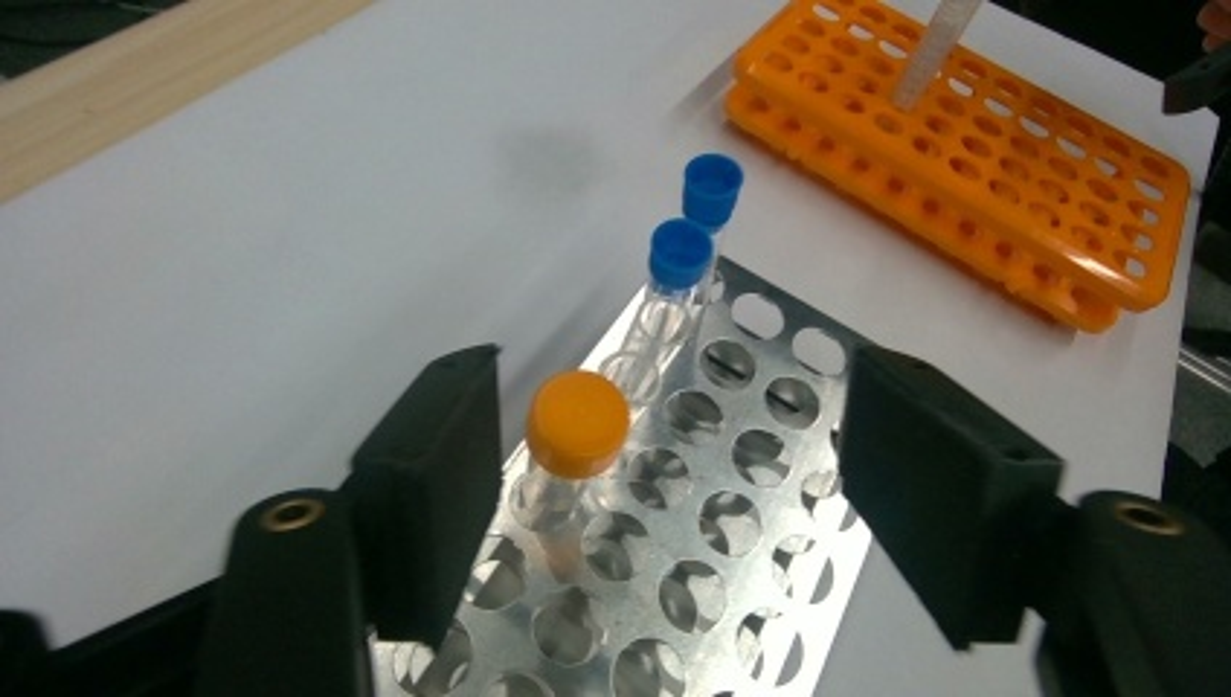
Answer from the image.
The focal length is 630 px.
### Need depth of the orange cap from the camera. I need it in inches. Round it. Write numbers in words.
Five inches.

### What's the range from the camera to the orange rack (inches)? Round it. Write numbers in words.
Thirteen inches.

